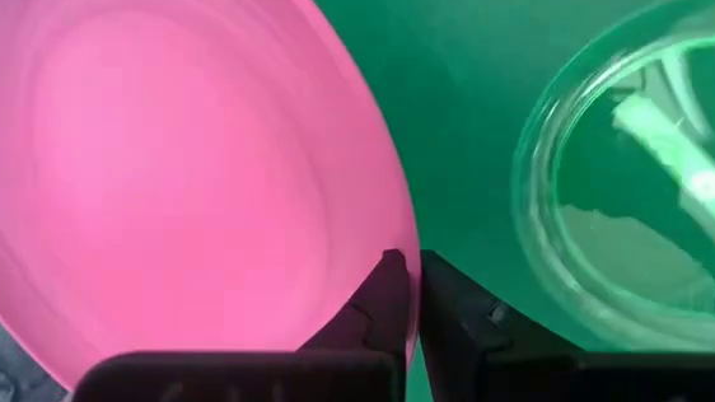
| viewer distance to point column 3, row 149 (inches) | 6 |
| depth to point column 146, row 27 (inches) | 5 |
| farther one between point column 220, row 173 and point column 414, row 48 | point column 414, row 48 |
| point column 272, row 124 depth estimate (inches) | 5 |
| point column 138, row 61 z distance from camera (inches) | 5 |
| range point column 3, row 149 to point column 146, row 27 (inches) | 3 |
